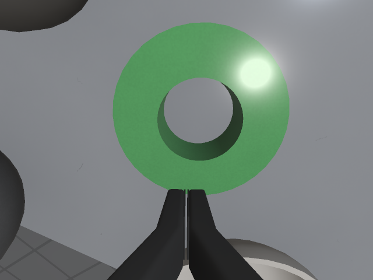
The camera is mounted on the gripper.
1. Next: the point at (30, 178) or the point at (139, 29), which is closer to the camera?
I'd say the point at (139, 29).
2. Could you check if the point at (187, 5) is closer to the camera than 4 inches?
Yep.
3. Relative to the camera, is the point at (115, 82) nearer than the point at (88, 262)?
Yep.
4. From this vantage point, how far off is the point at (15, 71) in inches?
Maybe 3.4 inches.
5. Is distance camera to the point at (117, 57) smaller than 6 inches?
Yep.
